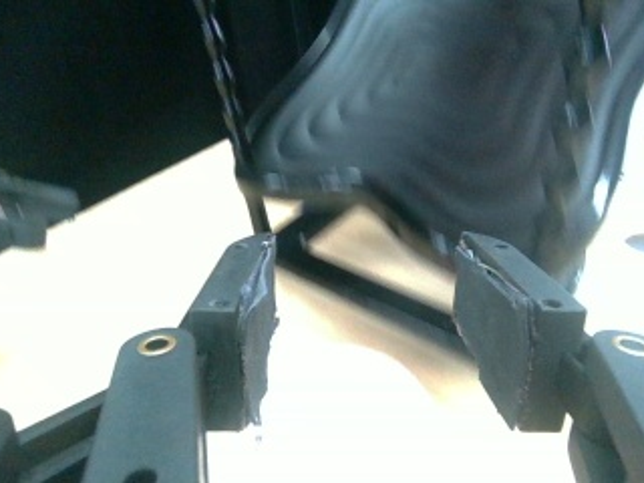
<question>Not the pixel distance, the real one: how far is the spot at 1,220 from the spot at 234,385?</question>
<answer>~11.2 inches</answer>
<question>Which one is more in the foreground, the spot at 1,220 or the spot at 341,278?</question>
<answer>The spot at 1,220</answer>
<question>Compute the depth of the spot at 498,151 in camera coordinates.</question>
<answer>~11.1 inches</answer>
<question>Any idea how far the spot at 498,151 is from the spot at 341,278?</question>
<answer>~6.3 inches</answer>
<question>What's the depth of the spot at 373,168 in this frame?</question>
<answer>~12.1 inches</answer>
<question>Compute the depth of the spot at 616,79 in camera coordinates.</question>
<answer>~10.2 inches</answer>
